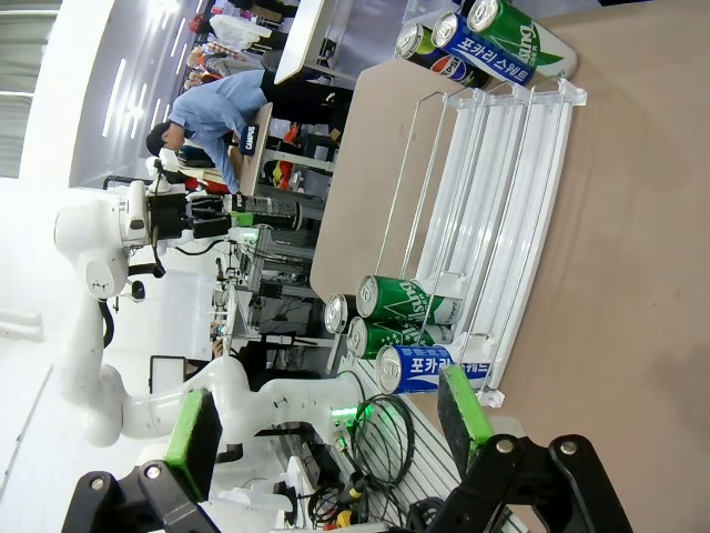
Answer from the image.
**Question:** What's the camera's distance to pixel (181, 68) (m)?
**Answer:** about 5.861 m

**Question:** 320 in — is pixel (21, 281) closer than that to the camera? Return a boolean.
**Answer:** true

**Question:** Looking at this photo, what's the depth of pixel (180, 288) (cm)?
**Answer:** about 302.0 cm

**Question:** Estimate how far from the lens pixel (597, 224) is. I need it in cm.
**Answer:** about 35.7 cm

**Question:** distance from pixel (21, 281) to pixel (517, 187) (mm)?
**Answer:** about 4892 mm

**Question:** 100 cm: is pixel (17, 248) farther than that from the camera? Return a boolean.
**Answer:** true

